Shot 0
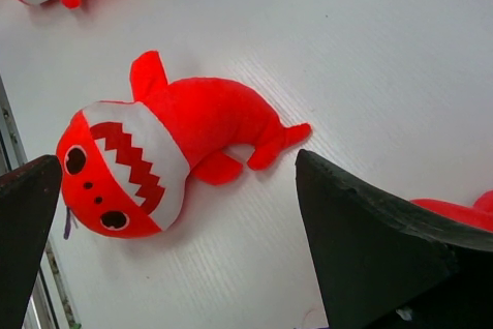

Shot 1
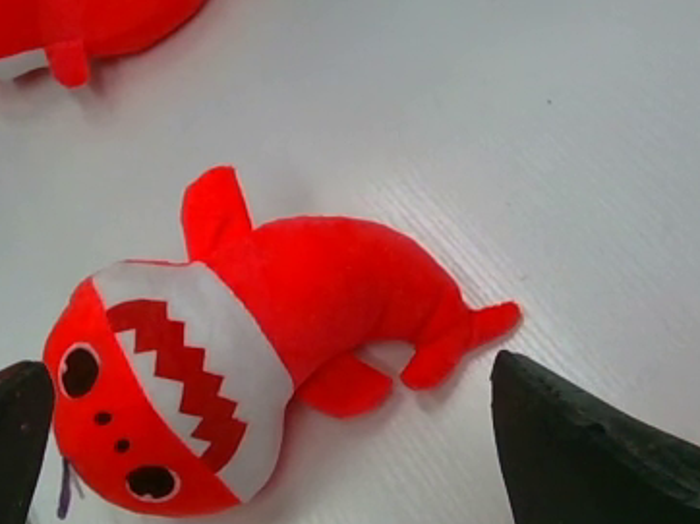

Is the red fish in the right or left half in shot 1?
left
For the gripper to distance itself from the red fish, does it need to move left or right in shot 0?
right
